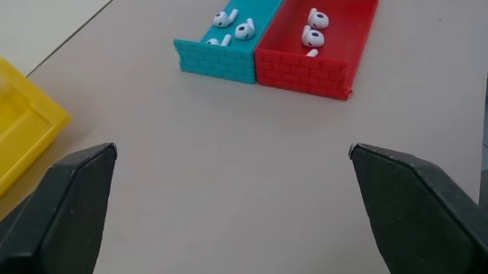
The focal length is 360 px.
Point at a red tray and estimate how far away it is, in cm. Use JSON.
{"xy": [301, 73], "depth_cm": 25.3}
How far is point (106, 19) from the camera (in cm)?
39.7
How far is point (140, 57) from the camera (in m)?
0.336
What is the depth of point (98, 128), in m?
0.285
